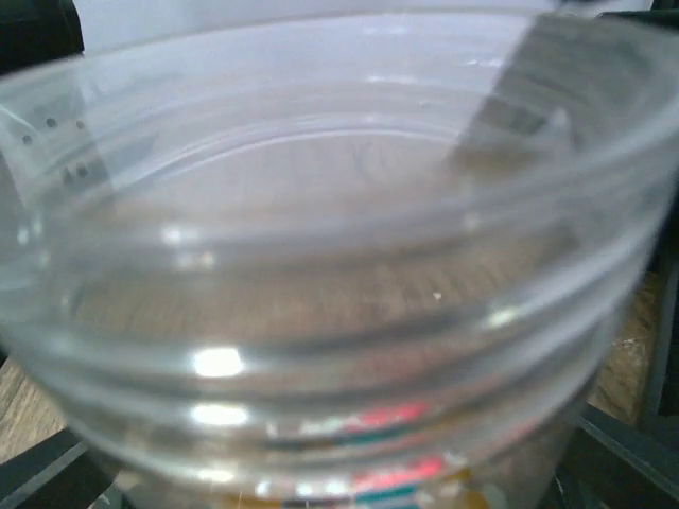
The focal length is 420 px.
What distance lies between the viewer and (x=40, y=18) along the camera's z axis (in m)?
0.26

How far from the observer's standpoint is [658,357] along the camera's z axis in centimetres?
11.7

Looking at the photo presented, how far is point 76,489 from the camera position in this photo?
2.43 inches

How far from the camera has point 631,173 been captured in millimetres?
175

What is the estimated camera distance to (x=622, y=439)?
6.3 cm

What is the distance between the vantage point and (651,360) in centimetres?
11.7

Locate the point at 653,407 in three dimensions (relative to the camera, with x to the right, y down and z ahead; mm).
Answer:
(80, 39, 104)

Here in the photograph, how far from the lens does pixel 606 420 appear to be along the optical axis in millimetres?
69

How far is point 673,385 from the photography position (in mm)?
109

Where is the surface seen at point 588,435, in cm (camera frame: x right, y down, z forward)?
(4.1, 3.0, 6.7)

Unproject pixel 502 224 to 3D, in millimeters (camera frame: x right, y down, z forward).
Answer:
(67, -12, 168)

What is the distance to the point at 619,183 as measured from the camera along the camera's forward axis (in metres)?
0.17
